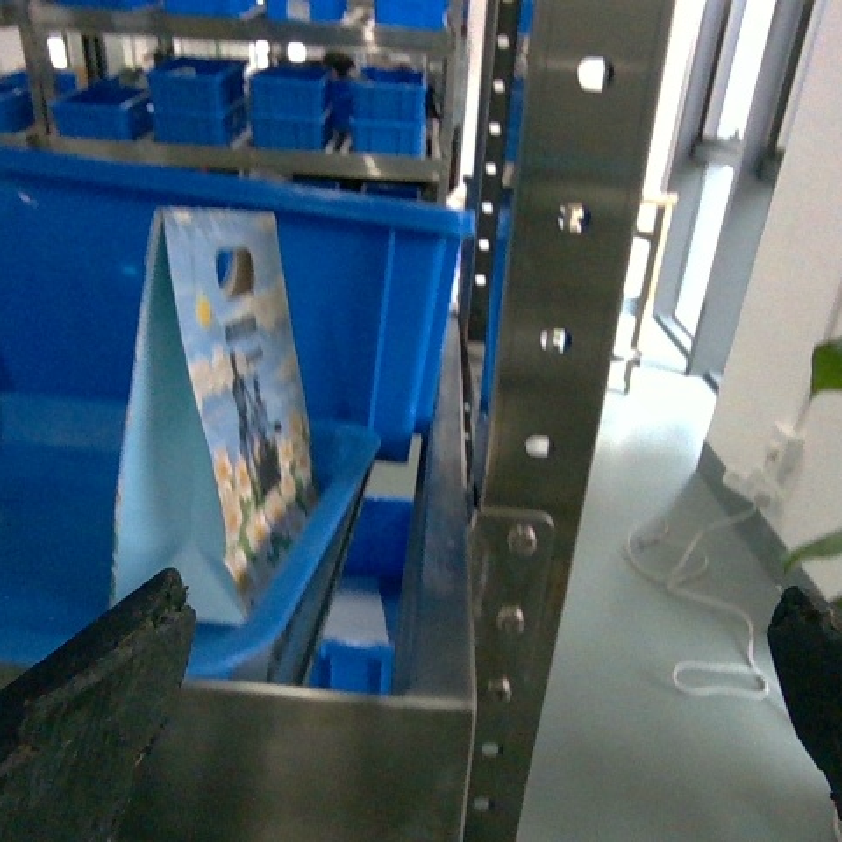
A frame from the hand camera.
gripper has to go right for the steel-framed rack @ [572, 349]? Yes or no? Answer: Yes.
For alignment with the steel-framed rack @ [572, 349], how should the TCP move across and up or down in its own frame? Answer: Right: 2.0 inches / down: 1.7 inches.
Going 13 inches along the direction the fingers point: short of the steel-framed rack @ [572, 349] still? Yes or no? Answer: No.
